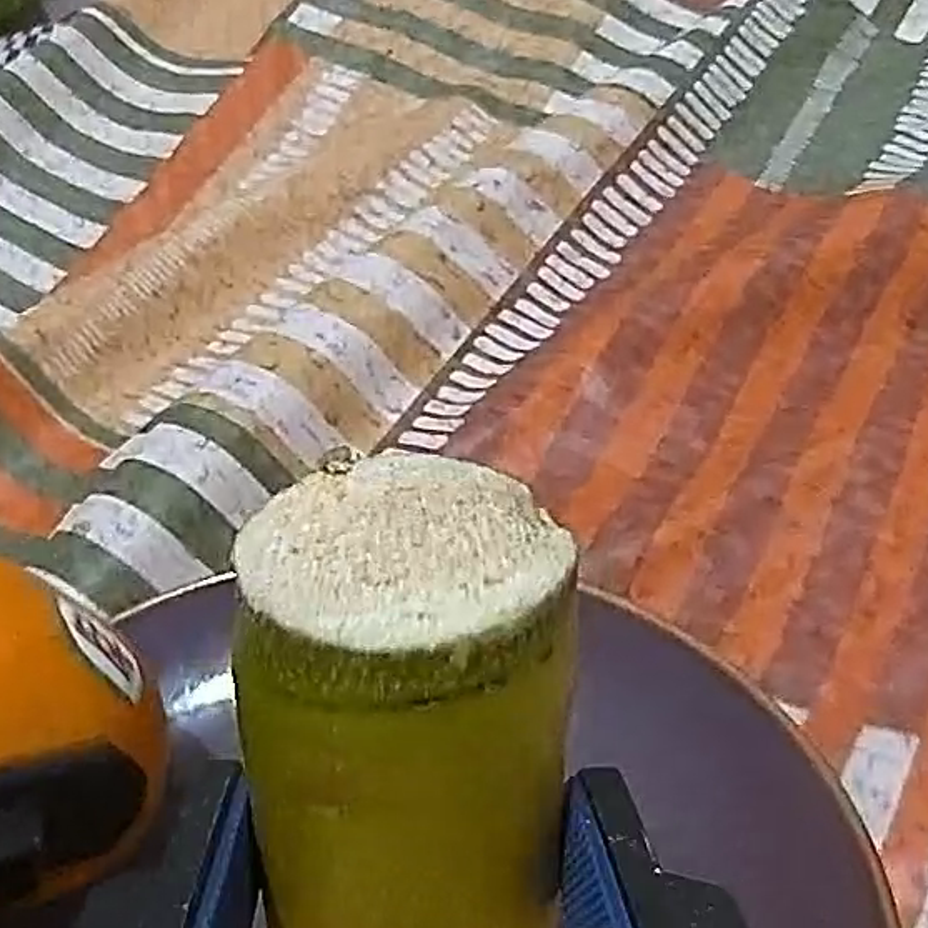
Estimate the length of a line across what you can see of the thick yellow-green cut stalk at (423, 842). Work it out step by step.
Real size ≈ 3.2 cm
Edges: (259, 838), (555, 846)
Apparent size = √((555 − 259)² + (846 − 838)²) = 296 px
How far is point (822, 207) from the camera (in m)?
0.283
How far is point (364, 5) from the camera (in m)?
0.390
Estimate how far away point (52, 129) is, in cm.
37.5
